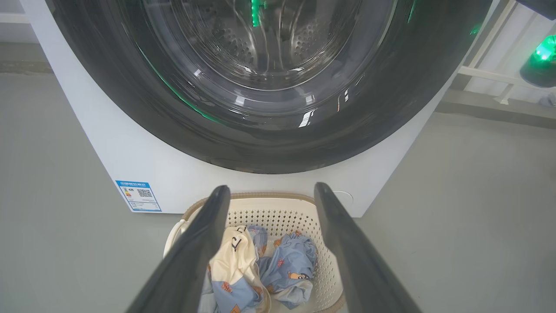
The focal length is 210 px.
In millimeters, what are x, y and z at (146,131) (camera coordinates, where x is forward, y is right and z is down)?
(340, -206, -30)

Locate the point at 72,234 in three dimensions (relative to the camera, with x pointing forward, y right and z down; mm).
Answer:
(442, -432, 176)

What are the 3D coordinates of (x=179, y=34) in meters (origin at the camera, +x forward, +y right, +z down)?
(0.274, -0.125, -0.149)

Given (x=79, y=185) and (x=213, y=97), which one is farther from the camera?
(x=79, y=185)

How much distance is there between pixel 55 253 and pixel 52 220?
89mm

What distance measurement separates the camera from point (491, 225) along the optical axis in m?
0.587

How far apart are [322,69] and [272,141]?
0.430 ft

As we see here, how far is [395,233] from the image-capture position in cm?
53.9

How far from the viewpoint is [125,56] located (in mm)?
244

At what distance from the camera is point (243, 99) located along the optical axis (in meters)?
0.333

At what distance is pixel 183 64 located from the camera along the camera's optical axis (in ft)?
0.940

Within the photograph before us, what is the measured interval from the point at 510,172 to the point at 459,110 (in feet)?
1.402

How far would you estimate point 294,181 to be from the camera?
0.438 m

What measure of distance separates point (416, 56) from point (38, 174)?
856 millimetres

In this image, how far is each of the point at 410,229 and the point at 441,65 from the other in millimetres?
455

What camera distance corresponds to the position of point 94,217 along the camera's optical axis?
0.477 metres

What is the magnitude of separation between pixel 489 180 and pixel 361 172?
65.1 cm

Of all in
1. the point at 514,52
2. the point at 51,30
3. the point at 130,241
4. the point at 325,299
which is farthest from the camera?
the point at 514,52

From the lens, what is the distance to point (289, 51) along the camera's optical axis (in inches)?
12.63

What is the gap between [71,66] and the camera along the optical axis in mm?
269

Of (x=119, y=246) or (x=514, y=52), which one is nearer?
(x=119, y=246)

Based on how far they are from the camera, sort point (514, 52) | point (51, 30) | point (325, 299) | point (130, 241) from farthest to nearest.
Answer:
point (514, 52)
point (130, 241)
point (325, 299)
point (51, 30)

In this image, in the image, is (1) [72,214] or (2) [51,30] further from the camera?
(1) [72,214]
